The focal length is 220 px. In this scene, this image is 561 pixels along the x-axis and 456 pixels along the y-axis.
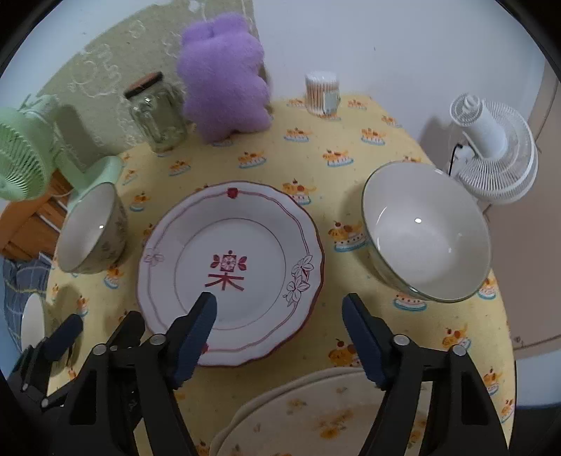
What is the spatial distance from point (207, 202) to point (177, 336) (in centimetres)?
16.8

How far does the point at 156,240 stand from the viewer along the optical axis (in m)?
0.200

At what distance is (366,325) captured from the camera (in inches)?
3.27

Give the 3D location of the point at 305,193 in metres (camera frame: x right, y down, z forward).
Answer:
(0.030, -0.054, 0.242)

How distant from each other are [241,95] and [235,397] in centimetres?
35.5

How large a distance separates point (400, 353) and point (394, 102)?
54.5cm

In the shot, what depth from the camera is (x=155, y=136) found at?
0.952 feet

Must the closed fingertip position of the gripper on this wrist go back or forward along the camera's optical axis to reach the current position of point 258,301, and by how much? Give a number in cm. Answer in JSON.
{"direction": "forward", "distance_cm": 5.6}

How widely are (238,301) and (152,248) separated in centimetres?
10.5

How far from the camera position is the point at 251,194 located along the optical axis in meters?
0.214

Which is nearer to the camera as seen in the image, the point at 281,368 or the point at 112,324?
the point at 281,368

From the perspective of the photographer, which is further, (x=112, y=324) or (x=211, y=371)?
(x=112, y=324)

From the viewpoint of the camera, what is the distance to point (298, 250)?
0.605 ft

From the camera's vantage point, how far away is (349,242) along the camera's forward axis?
0.207 metres

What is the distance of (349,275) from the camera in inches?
7.55

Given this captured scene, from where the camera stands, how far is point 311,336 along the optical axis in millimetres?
170

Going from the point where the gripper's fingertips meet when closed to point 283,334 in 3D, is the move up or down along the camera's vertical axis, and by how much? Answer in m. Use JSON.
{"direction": "down", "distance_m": 0.031}

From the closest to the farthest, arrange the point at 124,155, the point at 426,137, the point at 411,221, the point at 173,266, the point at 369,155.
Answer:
the point at 411,221
the point at 173,266
the point at 369,155
the point at 124,155
the point at 426,137

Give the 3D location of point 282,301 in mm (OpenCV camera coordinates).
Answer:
(3, 50, 172)

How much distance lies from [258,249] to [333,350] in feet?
0.380

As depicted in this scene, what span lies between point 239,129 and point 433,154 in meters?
0.634

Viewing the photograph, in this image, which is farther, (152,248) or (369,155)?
(369,155)

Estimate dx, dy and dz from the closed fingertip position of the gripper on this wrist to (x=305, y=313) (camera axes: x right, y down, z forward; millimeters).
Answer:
(18, 16, 20)

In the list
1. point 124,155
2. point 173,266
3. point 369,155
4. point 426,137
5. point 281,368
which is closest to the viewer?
point 281,368

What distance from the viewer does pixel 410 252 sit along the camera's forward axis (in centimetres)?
18.3

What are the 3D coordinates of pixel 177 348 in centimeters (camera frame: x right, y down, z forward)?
(-3.9, 4.2, 6.9)

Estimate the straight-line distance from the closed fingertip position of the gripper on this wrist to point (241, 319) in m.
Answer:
0.068
